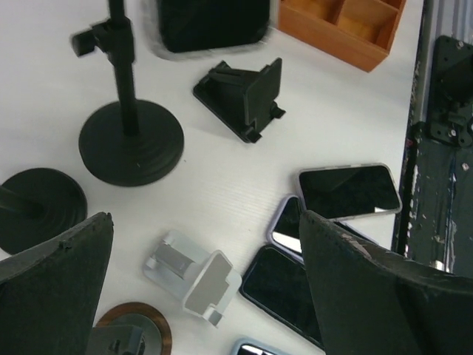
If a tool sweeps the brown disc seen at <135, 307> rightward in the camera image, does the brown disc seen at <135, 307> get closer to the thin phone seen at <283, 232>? Yes.
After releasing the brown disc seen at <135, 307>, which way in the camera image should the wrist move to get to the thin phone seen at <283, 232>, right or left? Right.
